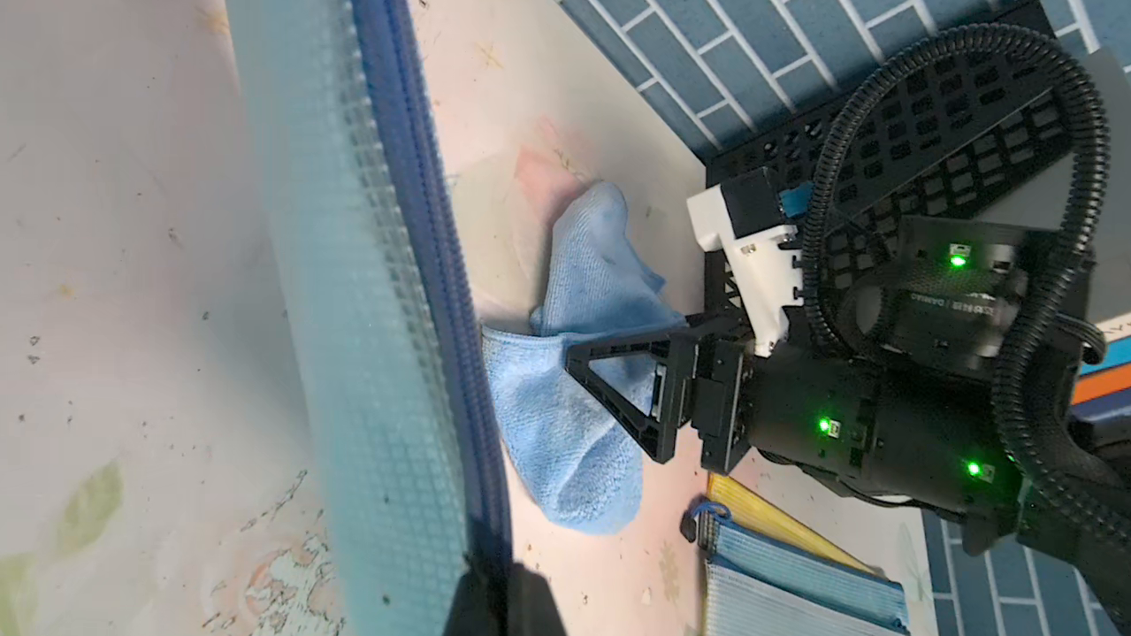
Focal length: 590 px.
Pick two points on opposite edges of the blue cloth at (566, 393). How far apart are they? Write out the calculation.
True size: about 22.1 cm
Edges: (539, 505), (617, 189)
Apparent size = sqrt((617 - 539)^2 + (505 - 189)^2) = 325 px
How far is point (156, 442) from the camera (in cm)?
23.7
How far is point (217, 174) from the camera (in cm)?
28.2
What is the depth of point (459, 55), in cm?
42.2
